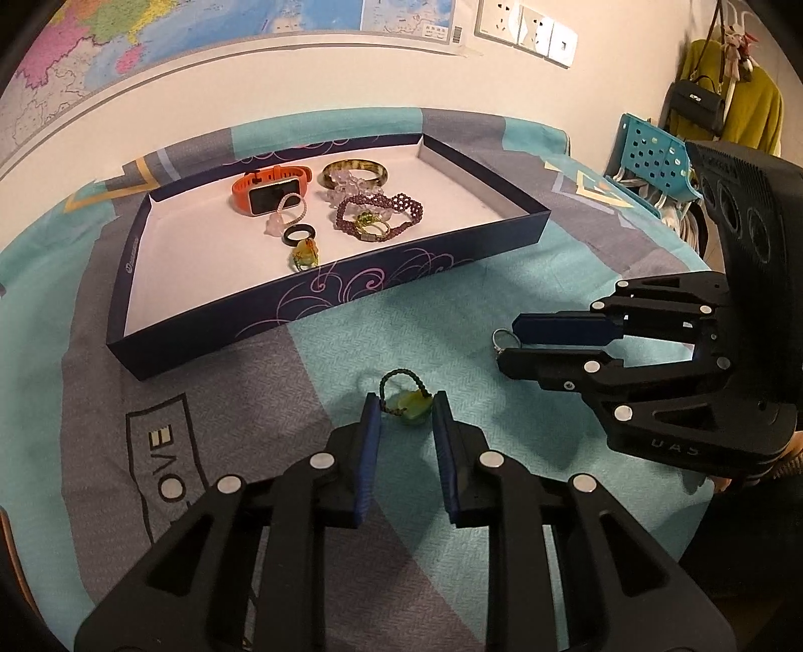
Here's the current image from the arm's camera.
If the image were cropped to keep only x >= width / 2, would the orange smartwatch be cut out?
Yes.
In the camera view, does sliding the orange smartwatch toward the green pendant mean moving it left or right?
Right.
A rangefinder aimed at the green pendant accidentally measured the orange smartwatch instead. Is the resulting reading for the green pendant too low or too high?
Too high.
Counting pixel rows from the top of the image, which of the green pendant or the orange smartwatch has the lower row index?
The orange smartwatch.
